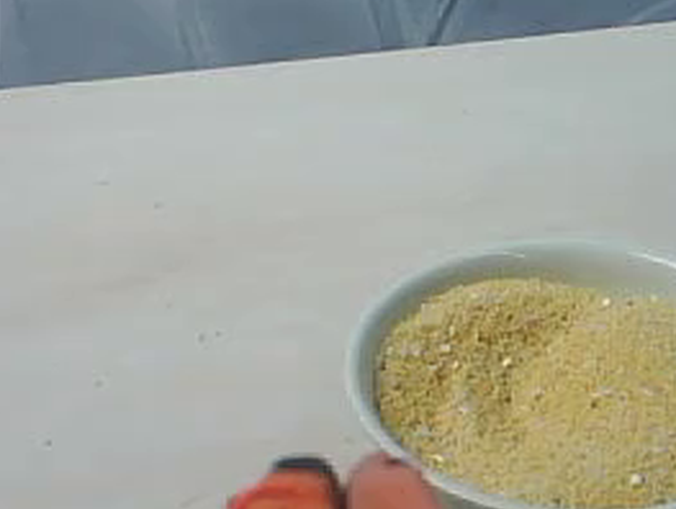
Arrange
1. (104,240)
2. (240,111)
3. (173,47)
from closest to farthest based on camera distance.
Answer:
(104,240) < (240,111) < (173,47)

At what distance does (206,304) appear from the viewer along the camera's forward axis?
1.680ft

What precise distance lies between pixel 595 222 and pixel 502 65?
0.577 feet

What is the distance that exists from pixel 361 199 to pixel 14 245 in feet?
0.51

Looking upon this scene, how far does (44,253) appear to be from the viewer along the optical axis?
557mm

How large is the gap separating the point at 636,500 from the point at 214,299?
0.22 m

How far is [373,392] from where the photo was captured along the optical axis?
0.39m

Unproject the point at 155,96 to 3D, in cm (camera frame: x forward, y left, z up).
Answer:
(69.4, 10.1, 8.7)

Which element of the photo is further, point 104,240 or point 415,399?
point 104,240

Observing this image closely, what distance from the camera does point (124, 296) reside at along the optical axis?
1.713 ft

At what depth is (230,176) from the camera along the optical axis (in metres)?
0.60

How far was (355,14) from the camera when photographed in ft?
2.69

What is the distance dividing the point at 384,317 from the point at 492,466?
6.8cm

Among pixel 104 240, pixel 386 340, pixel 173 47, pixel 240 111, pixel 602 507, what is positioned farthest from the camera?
pixel 173 47

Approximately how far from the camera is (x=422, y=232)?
0.55 m

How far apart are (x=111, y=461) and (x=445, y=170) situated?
231mm

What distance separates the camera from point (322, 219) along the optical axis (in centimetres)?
56.2

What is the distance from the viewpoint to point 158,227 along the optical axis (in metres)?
0.57

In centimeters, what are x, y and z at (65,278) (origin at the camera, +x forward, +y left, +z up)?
(53.8, 11.6, -1.0)

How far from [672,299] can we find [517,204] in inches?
6.11

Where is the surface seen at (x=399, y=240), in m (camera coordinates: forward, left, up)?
(0.542, -0.026, 0.006)

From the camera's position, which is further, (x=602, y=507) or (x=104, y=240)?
(x=104, y=240)
